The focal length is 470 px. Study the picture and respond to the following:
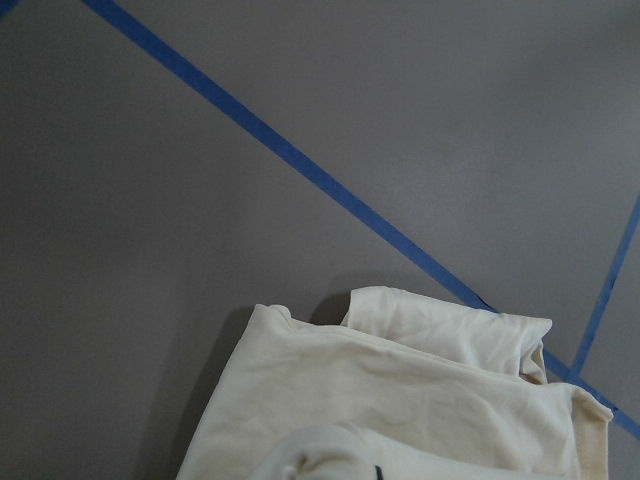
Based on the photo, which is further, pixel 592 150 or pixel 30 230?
pixel 592 150

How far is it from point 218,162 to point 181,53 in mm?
58

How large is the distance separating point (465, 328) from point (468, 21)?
0.666ft

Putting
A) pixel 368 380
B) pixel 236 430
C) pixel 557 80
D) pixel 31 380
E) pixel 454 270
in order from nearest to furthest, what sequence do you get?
pixel 31 380, pixel 236 430, pixel 368 380, pixel 454 270, pixel 557 80

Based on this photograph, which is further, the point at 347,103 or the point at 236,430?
the point at 347,103

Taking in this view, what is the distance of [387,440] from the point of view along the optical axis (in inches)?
9.33

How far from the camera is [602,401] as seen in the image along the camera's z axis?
0.341m

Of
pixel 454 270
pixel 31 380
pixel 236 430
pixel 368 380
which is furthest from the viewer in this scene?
pixel 454 270

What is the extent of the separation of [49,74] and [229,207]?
0.102 m

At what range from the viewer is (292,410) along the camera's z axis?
0.238 meters

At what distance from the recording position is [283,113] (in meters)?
0.257

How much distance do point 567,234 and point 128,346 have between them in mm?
299

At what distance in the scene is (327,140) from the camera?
0.267 metres

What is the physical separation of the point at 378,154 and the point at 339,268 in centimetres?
7.3

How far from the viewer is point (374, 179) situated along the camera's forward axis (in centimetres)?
27.7

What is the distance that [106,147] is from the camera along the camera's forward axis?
221mm

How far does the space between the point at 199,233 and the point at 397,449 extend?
14.8cm

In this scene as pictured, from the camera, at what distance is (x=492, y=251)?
1.012 ft

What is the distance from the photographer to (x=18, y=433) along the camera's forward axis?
201 millimetres

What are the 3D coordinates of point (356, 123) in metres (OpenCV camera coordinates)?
(0.021, -0.070, 0.274)

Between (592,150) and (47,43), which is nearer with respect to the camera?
(47,43)

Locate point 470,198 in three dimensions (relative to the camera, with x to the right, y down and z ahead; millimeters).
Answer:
(98, -29, 304)

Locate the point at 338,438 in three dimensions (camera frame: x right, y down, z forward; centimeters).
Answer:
(0.8, 9.1, 21.7)
